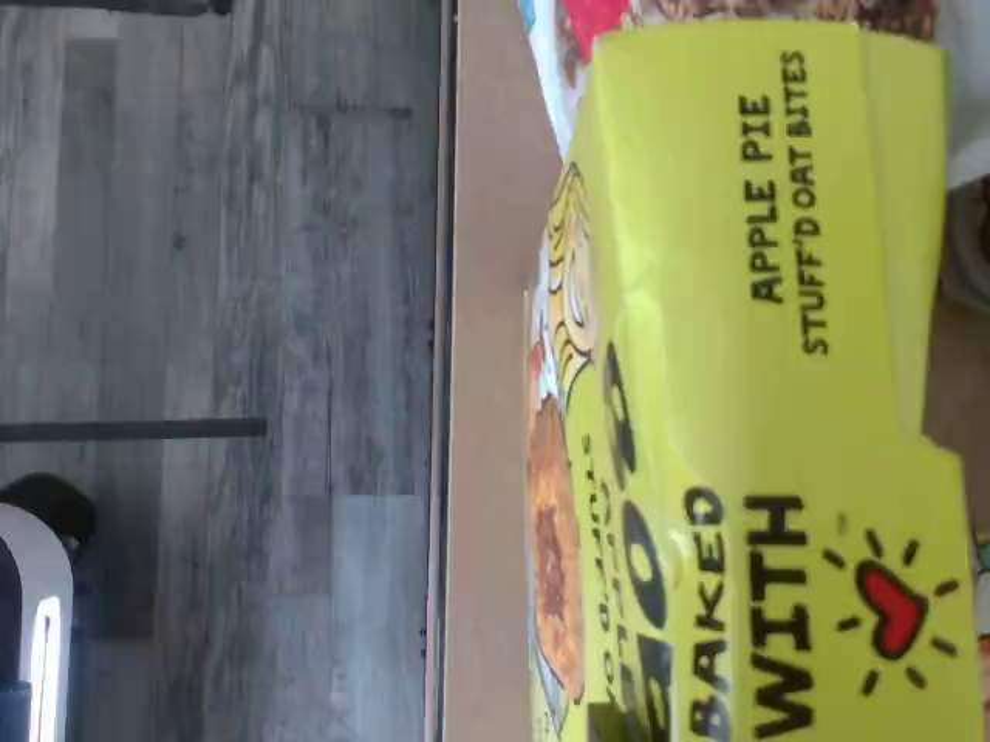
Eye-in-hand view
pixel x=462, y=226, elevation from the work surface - 0.0 inches
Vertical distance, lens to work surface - 10.6 inches
